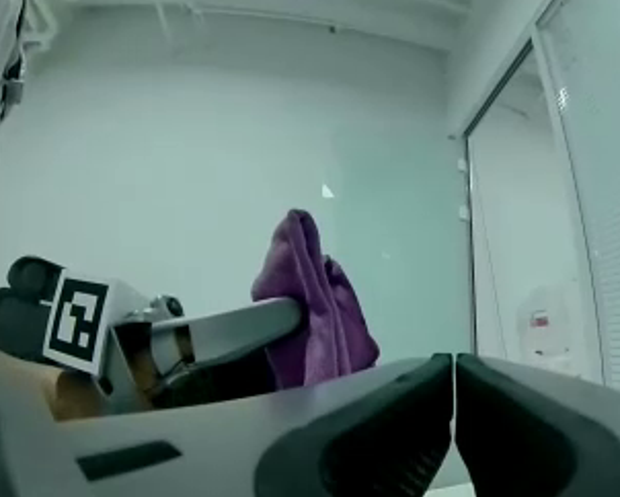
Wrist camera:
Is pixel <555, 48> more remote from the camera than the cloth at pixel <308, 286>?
Yes.
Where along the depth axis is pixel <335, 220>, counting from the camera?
Roughly 1.81 m.
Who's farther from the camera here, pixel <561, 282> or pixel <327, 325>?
Pixel <561, 282>.
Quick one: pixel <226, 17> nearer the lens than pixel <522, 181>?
No.
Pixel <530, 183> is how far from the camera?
Roughly 1.54 m.
